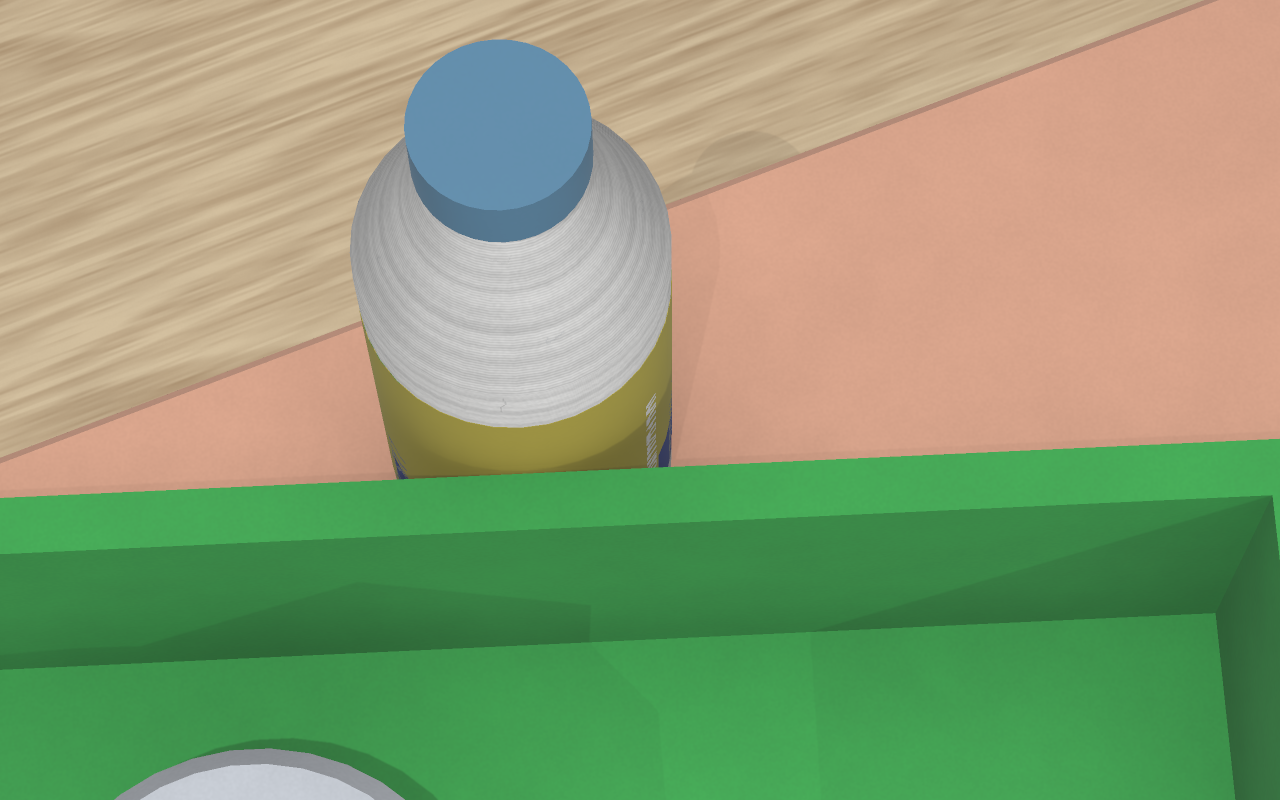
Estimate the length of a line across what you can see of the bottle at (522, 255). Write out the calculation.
Physical size ≈ 5.5 cm
Edge pixels: (351, 263), (671, 249)
Size in pixels = √((671 − 351)² + (263 − 249)²) = 320 px
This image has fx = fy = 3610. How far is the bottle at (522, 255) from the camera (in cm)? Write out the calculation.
Depth = focal length × physical size ÷ size in pixels = 3610 × 5.5 ÷ 320 = 62.0 cm
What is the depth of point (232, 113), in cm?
156.8
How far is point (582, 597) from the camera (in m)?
0.684
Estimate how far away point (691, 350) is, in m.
0.737
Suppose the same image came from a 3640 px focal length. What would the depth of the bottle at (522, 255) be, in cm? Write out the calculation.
Depth = focal length × physical size ÷ size in pixels = 3640 × 5.5 ÷ 320 = 62.6 cm
